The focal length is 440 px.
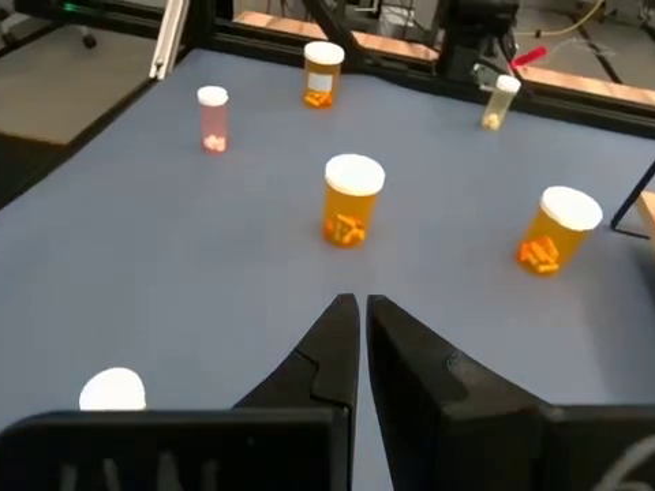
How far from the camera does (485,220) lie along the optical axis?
41.8cm

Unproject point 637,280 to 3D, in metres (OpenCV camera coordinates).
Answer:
(0.271, 0.030, 0.383)

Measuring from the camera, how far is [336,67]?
500mm

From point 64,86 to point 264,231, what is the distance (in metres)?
2.275

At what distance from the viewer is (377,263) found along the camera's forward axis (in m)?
0.361

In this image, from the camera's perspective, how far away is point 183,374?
0.273m

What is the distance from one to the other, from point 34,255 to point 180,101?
25.7 cm

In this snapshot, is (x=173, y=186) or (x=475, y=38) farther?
(x=475, y=38)

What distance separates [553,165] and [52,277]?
0.503 meters

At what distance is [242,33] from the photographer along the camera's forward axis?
2.082 feet

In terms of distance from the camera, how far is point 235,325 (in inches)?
11.94

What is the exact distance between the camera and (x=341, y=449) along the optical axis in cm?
3.6

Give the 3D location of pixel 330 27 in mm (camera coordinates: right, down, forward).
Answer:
(5, -285, 579)

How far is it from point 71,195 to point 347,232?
0.766ft

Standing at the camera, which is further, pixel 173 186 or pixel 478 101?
pixel 478 101

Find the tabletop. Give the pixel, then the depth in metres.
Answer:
[169, 259], 0.337 metres

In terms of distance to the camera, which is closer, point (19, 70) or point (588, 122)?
point (588, 122)

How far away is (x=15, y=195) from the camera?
0.361 metres

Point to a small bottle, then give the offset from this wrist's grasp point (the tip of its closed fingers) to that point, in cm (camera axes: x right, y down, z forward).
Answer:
(115,393), offset (-10.6, 4.9, 9.0)
